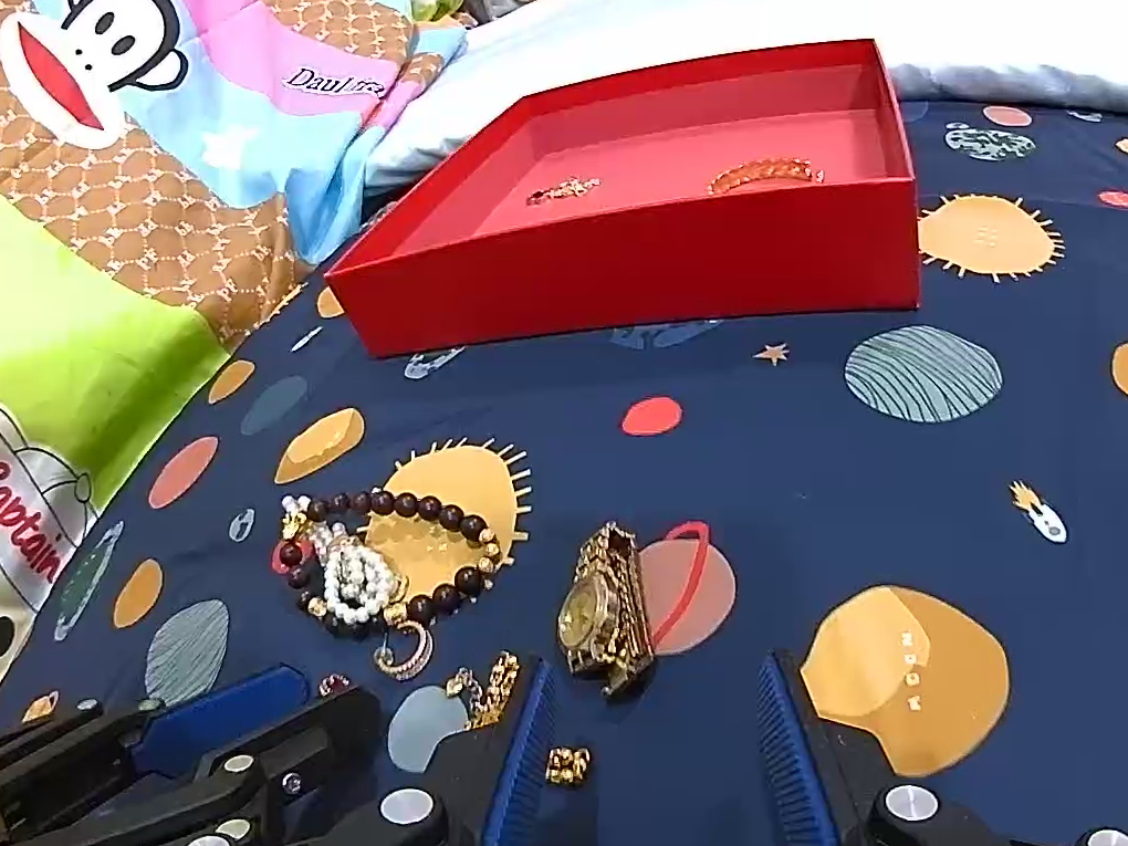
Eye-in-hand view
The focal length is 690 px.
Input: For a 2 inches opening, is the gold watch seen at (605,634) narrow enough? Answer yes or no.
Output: yes
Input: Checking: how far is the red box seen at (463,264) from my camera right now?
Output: 10 inches
